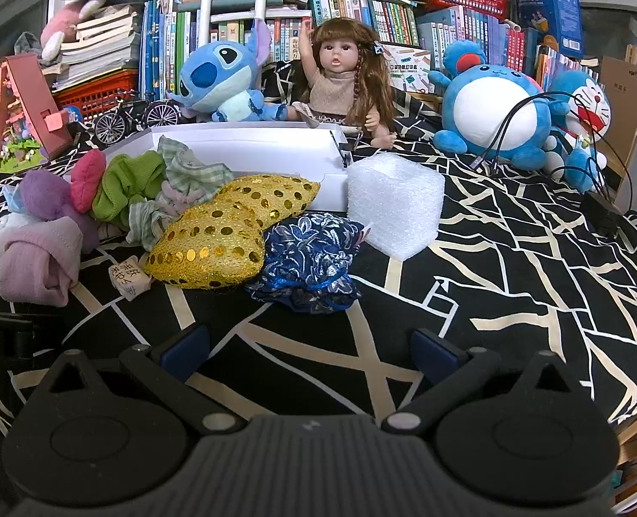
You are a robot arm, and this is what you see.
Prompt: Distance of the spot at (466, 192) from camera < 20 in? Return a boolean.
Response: true

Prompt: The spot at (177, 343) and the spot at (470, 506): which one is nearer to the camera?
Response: the spot at (470, 506)

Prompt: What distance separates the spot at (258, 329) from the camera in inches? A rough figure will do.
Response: 6 in

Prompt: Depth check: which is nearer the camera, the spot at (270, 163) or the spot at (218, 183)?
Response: the spot at (218, 183)

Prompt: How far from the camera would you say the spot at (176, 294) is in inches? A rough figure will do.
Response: 7 in

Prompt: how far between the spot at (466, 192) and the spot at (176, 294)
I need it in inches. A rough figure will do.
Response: 13 in

